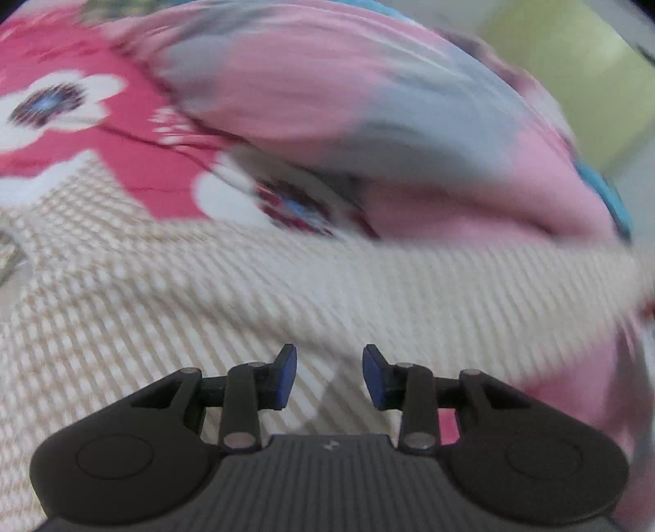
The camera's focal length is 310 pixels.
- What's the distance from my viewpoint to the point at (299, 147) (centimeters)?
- 30.7 cm
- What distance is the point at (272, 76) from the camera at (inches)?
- 10.2 in
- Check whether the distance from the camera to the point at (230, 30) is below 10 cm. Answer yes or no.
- no
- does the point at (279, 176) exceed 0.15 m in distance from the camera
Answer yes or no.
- yes
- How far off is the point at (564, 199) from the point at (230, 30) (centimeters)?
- 43.3 cm
